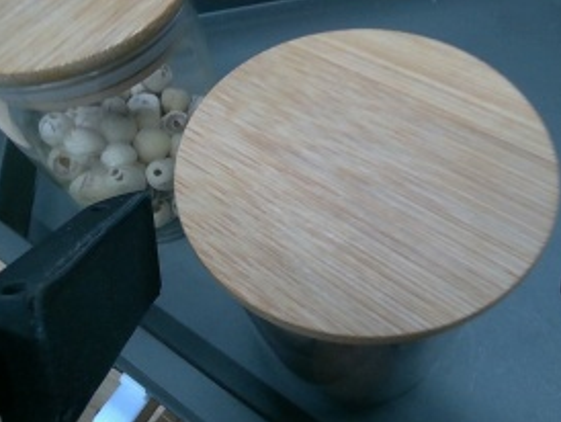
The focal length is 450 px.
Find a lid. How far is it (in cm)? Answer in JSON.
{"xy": [367, 179], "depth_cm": 7.6}
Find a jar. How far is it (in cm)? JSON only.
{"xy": [52, 17], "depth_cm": 10.2}
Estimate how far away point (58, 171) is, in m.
0.13
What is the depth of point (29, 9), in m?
0.10
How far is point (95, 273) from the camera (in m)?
0.07
